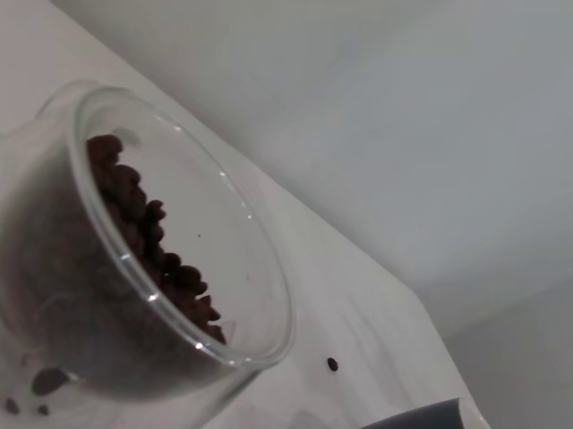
(1) Which object, the spot at pixel 337,36 or the spot at pixel 185,279, has more distance to the camera?
Solution: It's the spot at pixel 337,36.
(2) Compute the norm of the vector from the spot at pixel 337,36 to the spot at pixel 215,179.
Solution: 155 mm or so.
(3) Could you estimate how far the spot at pixel 459,96 is from the camera?
Solution: Depth: 548 mm.
(4) How far does the spot at pixel 252,268 lie from the point of view of this shot?
Solution: I'd say 381 mm.
(5) What's the z-distance of the spot at pixel 407,306 from the camera?
Solution: 773 mm from the camera.
